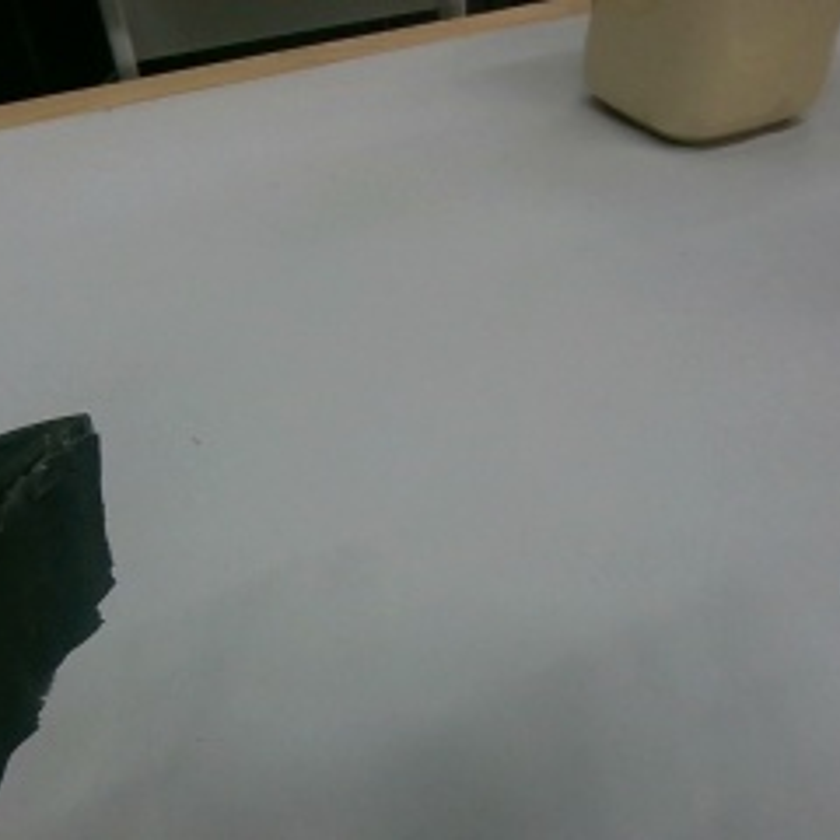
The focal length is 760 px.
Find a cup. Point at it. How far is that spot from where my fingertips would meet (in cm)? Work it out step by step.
Where the fingertips would meet: at (470, 471), depth ≈ 11.4 cm
Cup: at (712, 61), depth ≈ 28.7 cm
Ahead = object depth - fingertip depth = 28.7 - 11.4 = 17.3 cm
Right of the fingertips ≈ 10.7 cm
Down from the fingertips ≈ -14.4 cm
Straight-line distance = sqrt(ahead^2 + right^2 + down^2) = sqrt(17.3^2 + 10.7^2 + (-14.4)^2) = 24.9 cm
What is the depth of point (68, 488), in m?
0.078
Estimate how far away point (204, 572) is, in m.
0.167
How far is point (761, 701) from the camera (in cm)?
14.2
